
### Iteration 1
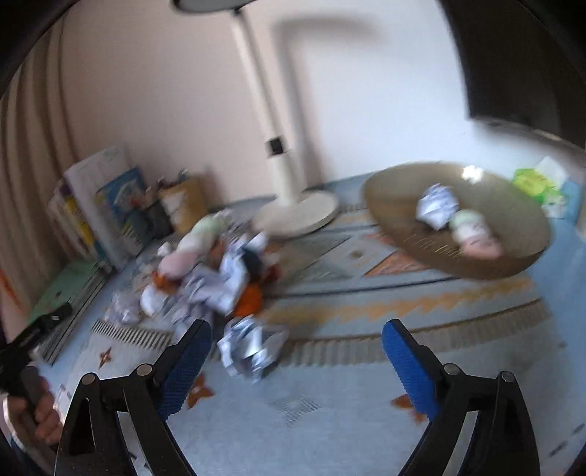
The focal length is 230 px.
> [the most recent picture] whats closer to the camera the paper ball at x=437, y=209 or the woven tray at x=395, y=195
The paper ball

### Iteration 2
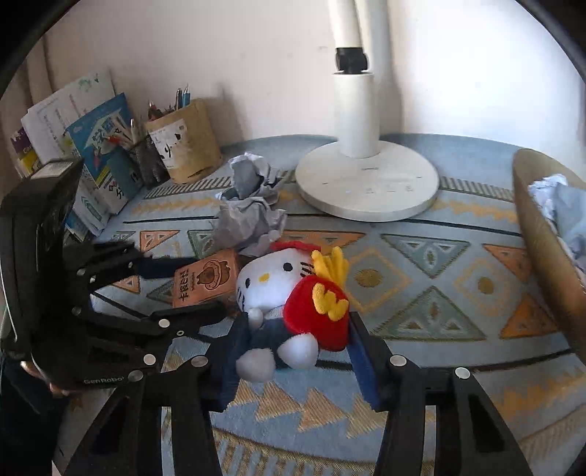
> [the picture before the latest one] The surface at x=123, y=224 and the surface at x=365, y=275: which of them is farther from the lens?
The surface at x=123, y=224
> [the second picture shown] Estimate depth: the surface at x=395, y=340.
0.126 m
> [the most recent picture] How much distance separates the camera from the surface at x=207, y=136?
0.289 m
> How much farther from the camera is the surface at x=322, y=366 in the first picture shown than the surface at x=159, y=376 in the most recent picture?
0.118 m
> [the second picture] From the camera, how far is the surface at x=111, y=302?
0.194 m
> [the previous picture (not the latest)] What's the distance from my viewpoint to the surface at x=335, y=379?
0.168 m
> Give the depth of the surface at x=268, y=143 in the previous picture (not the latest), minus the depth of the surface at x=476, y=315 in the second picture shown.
0.252 m
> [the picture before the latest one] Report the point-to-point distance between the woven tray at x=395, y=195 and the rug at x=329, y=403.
0.303 m
